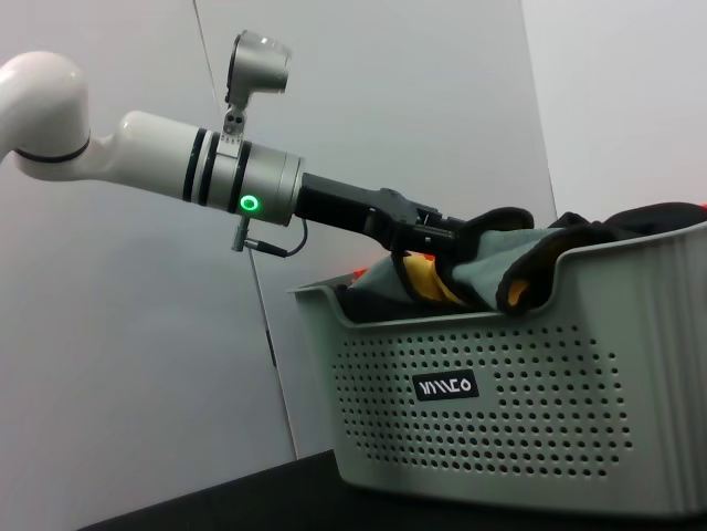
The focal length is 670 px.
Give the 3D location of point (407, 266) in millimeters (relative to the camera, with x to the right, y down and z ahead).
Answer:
(40, -1, 581)

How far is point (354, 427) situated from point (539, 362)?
0.675ft

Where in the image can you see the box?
(529,365)

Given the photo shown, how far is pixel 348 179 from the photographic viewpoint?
2.609ft

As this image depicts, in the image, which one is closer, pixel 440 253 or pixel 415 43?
pixel 440 253

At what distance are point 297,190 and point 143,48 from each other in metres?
0.316

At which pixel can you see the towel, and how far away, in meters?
[497,246], 0.505 meters

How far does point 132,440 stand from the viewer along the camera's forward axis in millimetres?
702

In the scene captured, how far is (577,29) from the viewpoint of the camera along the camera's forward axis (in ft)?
2.678

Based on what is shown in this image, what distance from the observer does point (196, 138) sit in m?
0.495

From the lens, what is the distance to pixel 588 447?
0.476m

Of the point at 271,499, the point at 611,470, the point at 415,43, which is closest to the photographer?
the point at 611,470

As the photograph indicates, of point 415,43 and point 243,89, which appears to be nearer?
point 243,89

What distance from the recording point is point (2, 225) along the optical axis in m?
0.664

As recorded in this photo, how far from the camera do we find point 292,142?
769 millimetres

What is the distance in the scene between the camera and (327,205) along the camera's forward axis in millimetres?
519

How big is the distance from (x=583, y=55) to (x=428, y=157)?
22.2 cm

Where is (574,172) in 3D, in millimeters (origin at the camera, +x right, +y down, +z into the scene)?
(272, -121, 856)

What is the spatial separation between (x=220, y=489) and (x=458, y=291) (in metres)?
0.367
